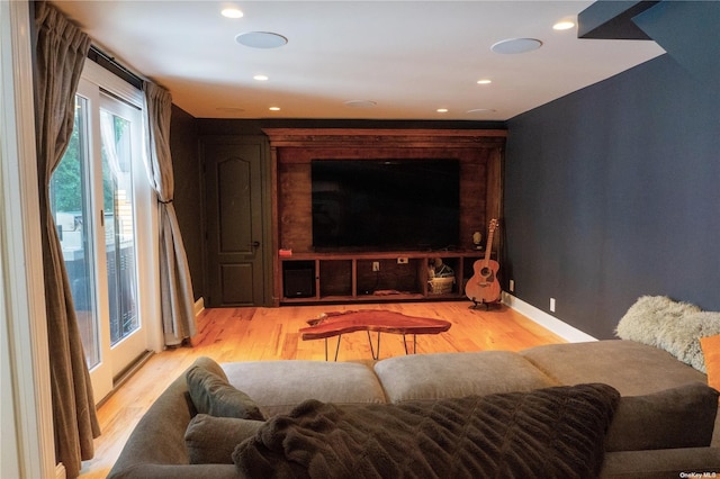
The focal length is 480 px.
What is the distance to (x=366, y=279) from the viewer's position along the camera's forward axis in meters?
6.25

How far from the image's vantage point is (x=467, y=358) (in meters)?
2.41

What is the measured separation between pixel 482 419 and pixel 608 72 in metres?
3.35

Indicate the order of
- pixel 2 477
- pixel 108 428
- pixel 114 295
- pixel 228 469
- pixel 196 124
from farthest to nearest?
1. pixel 196 124
2. pixel 114 295
3. pixel 108 428
4. pixel 2 477
5. pixel 228 469

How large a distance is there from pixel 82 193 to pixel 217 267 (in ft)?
9.21

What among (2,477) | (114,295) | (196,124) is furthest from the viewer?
(196,124)

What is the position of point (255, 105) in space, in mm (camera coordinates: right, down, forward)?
(-1047, -1353, 4852)

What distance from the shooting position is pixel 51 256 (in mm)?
2246

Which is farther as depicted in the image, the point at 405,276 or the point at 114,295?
the point at 405,276

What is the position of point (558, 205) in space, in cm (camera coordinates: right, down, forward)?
(190, -33, 461)

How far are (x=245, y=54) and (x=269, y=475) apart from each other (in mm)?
2710

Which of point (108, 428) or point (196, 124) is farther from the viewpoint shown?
point (196, 124)

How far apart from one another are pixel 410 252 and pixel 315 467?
4.98 m

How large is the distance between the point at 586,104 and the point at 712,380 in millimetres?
2606

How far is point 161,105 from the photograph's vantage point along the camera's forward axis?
13.1 ft

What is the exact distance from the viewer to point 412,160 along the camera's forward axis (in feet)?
19.6

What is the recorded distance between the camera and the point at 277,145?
18.4 feet

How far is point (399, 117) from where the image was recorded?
18.6ft

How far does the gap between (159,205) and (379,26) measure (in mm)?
2501

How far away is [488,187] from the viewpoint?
20.4 ft

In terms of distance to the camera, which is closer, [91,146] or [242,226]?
[91,146]

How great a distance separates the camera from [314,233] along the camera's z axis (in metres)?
5.94

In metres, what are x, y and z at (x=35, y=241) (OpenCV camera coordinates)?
(-1.43, 0.01, 2.12)
